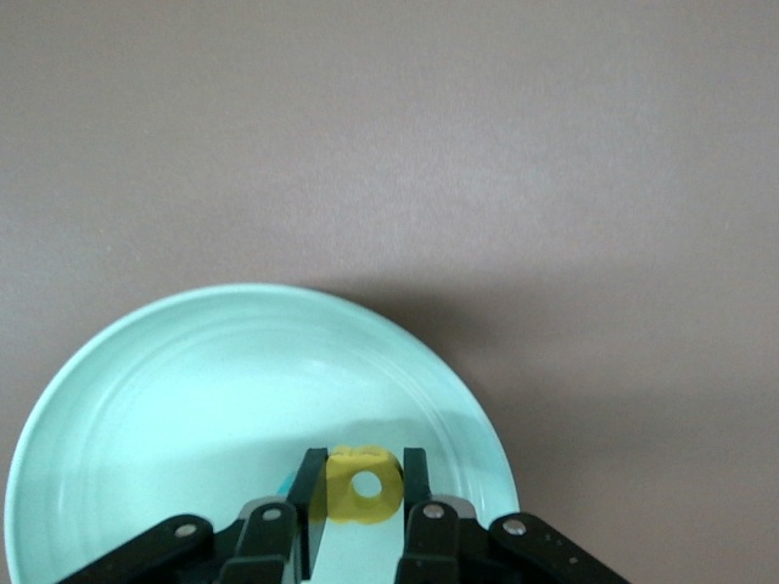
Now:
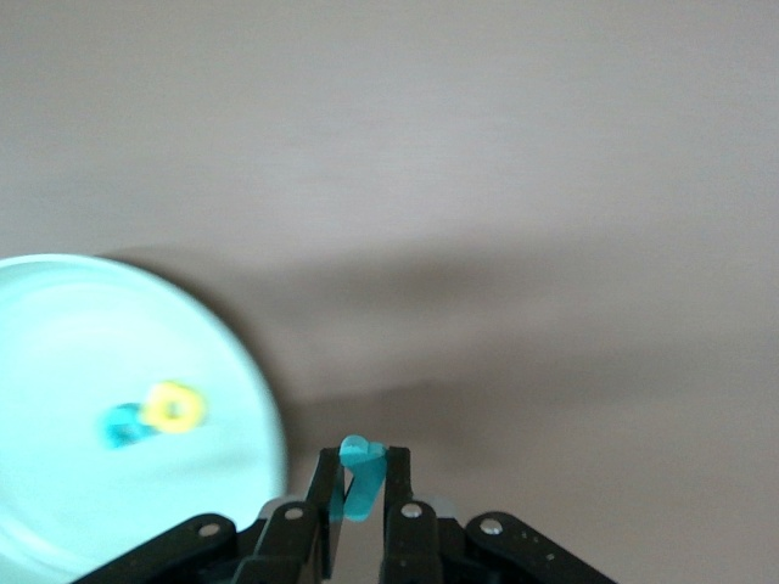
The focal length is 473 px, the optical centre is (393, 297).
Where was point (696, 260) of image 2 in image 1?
out of view
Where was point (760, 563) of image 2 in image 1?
out of view
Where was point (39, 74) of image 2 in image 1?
[248, 72]
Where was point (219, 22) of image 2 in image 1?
[469, 17]
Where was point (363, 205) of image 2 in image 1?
[628, 233]
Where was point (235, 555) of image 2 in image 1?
on the gripper
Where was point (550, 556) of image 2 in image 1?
on the gripper
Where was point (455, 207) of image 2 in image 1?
[740, 238]
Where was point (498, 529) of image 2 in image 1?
on the gripper
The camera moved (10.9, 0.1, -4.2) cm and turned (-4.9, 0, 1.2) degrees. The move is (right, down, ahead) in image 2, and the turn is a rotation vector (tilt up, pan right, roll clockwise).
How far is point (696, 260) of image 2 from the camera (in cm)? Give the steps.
Match in image 1: out of view, so can't triangulate
Depth by eye ≈ 22.7 cm
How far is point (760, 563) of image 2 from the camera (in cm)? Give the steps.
Match in image 1: out of view, so can't triangulate
Depth by eye ≈ 25.0 cm
